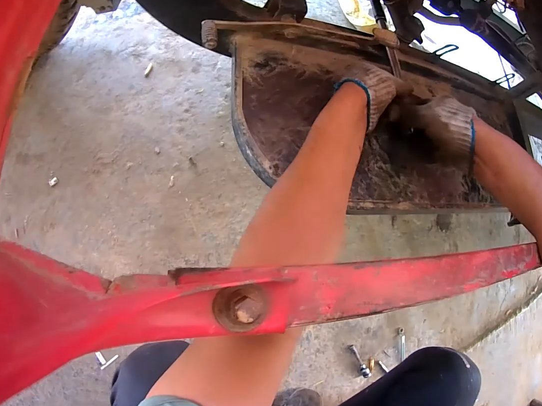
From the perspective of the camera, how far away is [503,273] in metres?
0.20

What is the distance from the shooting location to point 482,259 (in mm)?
183

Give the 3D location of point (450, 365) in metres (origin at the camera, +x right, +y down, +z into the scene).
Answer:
(0.241, 0.216, 0.319)

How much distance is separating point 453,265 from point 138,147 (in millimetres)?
643

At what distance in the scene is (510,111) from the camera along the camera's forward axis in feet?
1.81

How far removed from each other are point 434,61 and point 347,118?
1.071ft

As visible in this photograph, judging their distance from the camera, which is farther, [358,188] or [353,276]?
[358,188]

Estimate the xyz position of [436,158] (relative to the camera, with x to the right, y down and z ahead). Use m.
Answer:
(0.220, -0.060, 0.366)

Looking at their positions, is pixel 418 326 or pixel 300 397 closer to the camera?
pixel 300 397

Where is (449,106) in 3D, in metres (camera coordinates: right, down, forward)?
(0.213, -0.116, 0.311)

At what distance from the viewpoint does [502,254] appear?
19.6cm

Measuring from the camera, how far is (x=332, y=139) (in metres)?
0.31

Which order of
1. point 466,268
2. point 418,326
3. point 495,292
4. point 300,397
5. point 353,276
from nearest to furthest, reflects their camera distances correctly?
point 353,276 → point 466,268 → point 300,397 → point 418,326 → point 495,292

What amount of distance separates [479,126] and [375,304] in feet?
0.88

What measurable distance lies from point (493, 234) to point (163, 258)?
1.08m

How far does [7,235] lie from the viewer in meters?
0.51

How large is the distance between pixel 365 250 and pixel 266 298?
65.4cm

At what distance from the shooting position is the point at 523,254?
0.697 ft

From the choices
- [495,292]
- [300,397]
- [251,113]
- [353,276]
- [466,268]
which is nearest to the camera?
[353,276]

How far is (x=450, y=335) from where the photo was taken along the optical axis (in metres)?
0.77

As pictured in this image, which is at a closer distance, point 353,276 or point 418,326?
point 353,276

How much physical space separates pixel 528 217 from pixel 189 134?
64.1 centimetres

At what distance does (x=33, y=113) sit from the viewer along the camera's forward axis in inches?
22.44
